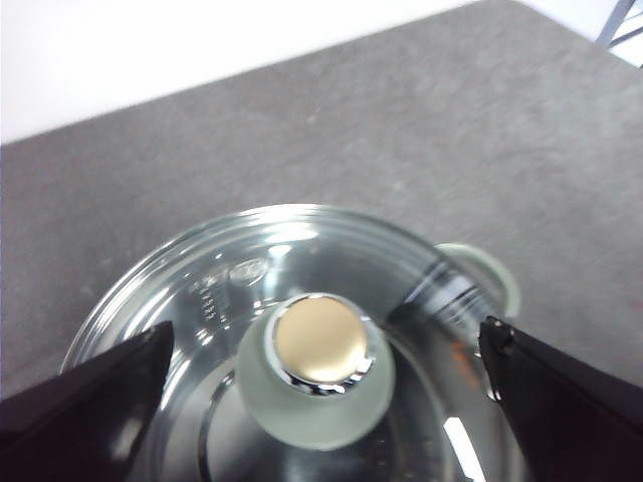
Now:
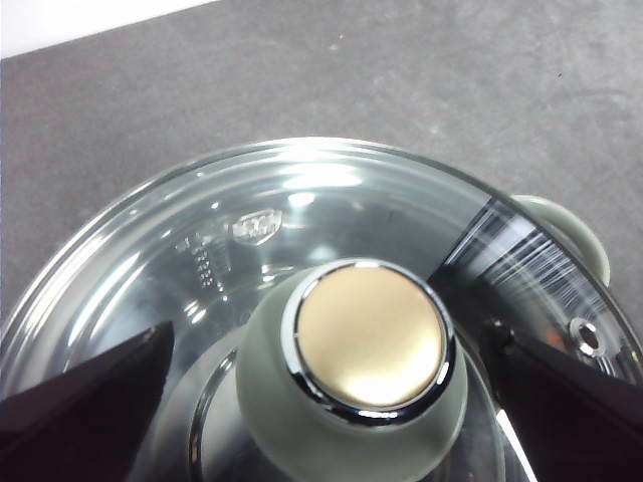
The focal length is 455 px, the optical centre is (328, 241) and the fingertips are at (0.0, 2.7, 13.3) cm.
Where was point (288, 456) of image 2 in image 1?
[272, 421]
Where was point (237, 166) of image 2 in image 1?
[233, 227]
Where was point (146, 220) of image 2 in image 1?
[168, 268]
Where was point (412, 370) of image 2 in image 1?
[348, 362]
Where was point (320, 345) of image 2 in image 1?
[290, 348]
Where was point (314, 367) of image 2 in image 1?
[287, 361]
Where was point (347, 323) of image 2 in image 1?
[306, 334]
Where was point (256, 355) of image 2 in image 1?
[250, 359]
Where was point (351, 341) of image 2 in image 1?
[310, 345]
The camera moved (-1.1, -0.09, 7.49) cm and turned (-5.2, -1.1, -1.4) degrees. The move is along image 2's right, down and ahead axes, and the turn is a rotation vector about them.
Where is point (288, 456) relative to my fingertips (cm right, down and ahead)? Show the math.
Match in image 1: (272, 421)
Lens distortion: small
With the camera's turn undone = (272, 421) rotated by (5.2, 1.1, 1.4) degrees = (279, 373)
Parallax in y = 373 − 456 = -83 px
Pixels from centre = 373 − 241 = 132 px
Depth = (focal length × move down − pixels from centre × move ahead) ÷ parallax = (455 × (-0.09) − 132 × 7.49) ÷ (-83) = (-40.95 − 988.68) ÷ (-83) = -1029.63 ÷ (-83) = 12.4 cm
Right of the camera = (x − centre x) × depth ÷ focal length = (288 − 328) × 12.4 ÷ 455 = -1.1 cm
Down from the camera = (y − centre y) × depth ÷ focal length = (456 − 241) × 12.4 ÷ 455 = 5.9 cm
Offset = (right, down, depth) − fingertips = (-1.1, 5.9, 12.4) − (0.0, 2.7, 13.3) = (-1.1, 3.2, -0.9) cm
Between the fingers? no
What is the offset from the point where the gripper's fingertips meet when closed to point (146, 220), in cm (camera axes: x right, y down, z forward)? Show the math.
Match in image 1: (168, 268)
Lens distortion: small
With the camera's turn undone = (168, 268) rotated by (5.2, 1.1, 1.4) degrees = (178, 223)
Parallax in x = 178 − 146 = 32 px
Pixels from centre = 178 − 328 = -150 px
Depth = (focal length × move right − pixels from centre × move ahead) ÷ parallax = (455 × (-1.1) − (-150) × 7.49) ÷ 32 = (-500.5 − (-1123.5)) ÷ 32 = 623 ÷ 32 = 19.5 cm
Right of the camera = (x − centre x) × depth ÷ focal length = (146 − 328) × 19.5 ÷ 455 = -7.8 cm
Down from the camera = (y − centre y) × depth ÷ focal length = (220 − 241) × 19.5 ÷ 455 = -0.9 cm
Offset = (right, down, depth) − fingertips = (-7.8, -0.9, 19.5) − (0.0, 2.7, 13.3) = (-7.8, -3.6, 6.2) cm
Between the fingers? no
